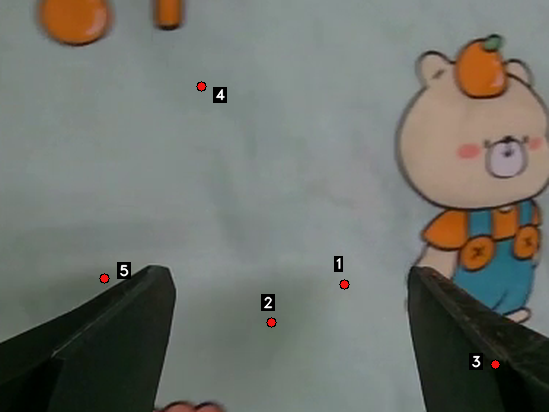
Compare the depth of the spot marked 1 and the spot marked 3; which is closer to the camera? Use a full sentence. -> Comparing how far the spot marked 1 and the spot marked 3 are from the camera, the nearer is the spot marked 3.
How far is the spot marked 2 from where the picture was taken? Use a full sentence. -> From where the picture was taken, the spot marked 2 is about 199 millimeters away.
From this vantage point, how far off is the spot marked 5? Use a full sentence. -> From the lens, the spot marked 5 is about 180 millimeters away.
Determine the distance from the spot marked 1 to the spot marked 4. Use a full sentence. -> The vector from the spot marked 1 to the spot marked 4 has a length of 85 millimeters.
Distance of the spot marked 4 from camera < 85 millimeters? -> No.
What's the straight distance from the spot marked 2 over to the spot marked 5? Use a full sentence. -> The spot marked 2 and the spot marked 5 sit about 58 millimeters from each other.
